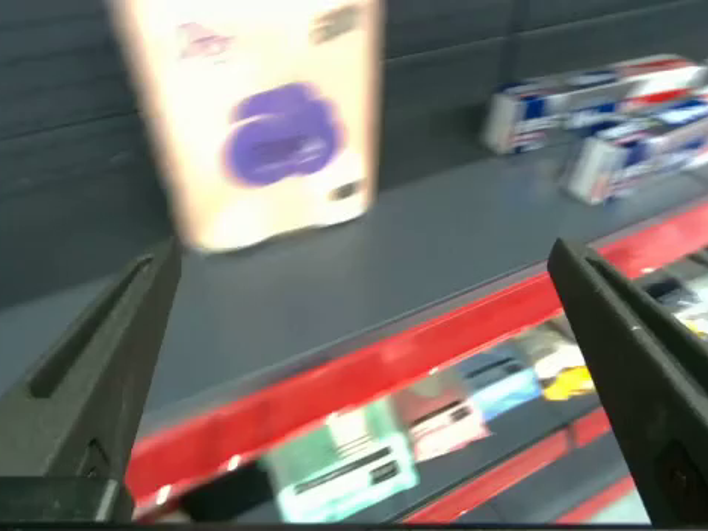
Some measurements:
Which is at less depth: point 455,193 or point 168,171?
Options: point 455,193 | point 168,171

point 168,171

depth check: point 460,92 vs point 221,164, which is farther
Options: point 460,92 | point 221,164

point 460,92

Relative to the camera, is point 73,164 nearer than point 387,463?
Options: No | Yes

Yes

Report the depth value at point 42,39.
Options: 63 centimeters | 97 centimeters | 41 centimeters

41 centimeters

